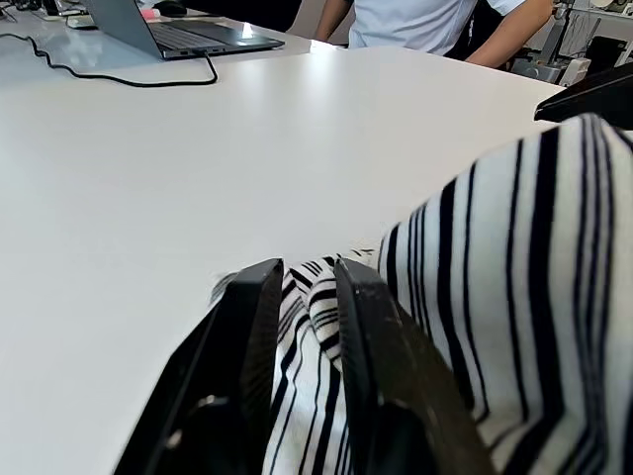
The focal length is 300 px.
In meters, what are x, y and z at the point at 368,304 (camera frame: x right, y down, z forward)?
(0.011, 0.012, 0.069)

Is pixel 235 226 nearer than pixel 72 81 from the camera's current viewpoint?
Yes

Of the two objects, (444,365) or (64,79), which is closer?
(444,365)

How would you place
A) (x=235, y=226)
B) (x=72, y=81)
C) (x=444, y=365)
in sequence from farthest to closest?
(x=72, y=81), (x=235, y=226), (x=444, y=365)

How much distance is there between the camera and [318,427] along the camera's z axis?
104 millimetres

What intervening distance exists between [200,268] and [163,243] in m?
0.03

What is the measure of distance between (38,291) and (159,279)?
0.06 meters

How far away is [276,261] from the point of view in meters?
0.09

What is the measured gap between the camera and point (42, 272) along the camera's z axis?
158mm

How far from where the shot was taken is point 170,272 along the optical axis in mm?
163

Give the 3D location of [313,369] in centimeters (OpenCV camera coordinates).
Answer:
(-0.2, 4.3, 11.2)

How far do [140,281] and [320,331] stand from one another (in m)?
0.10

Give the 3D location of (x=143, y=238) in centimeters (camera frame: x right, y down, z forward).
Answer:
(-10.5, -0.9, 18.1)

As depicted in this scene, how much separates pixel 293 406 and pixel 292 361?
1.5 centimetres

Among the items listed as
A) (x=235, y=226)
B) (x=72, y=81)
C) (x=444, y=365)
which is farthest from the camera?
(x=72, y=81)

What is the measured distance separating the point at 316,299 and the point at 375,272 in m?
0.05

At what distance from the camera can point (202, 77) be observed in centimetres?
42.0

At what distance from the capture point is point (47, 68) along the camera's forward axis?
1.361ft

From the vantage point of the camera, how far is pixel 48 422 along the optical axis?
0.11m

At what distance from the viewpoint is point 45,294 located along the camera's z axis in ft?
0.48

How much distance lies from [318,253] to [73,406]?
129 mm

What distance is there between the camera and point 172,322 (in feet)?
0.46
